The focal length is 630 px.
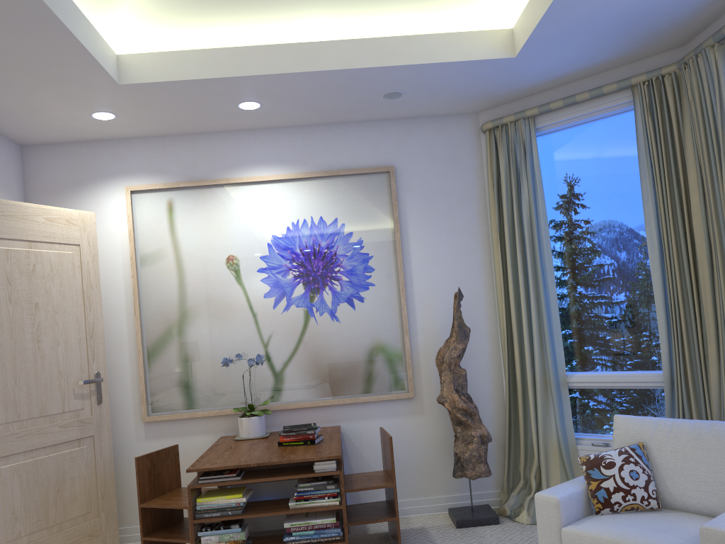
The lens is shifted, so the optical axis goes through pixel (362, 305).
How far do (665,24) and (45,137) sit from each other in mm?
3457

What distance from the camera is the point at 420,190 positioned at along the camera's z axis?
157 inches

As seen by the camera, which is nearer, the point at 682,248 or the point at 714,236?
the point at 714,236

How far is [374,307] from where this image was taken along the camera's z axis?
12.9 ft

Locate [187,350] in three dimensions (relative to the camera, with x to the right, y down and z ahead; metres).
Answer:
(-1.09, 0.28, 3.89)

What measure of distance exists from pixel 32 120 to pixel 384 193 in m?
2.05

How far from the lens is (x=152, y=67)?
10.2 feet

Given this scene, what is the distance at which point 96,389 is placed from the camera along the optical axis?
3644mm

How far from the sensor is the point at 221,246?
3.92 metres

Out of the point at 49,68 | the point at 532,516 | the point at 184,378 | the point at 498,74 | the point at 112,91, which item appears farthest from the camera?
the point at 184,378

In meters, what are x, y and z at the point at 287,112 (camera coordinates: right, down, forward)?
(-0.44, -1.14, 3.71)

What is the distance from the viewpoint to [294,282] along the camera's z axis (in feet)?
12.9

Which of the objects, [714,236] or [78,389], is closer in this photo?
[714,236]

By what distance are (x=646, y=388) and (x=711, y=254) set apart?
2.61 ft

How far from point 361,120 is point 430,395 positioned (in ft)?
5.88

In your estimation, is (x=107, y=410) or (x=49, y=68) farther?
(x=107, y=410)

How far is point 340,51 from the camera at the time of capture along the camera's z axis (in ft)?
10.3

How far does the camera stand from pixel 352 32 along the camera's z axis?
10.7 feet

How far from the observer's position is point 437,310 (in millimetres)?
3967

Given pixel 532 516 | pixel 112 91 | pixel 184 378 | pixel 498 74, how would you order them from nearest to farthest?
pixel 112 91 < pixel 498 74 < pixel 532 516 < pixel 184 378

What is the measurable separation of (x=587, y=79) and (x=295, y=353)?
92.2 inches

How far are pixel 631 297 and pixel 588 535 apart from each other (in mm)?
1570

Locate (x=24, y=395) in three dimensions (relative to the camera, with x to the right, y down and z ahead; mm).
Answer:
(-1758, 467, 3261)
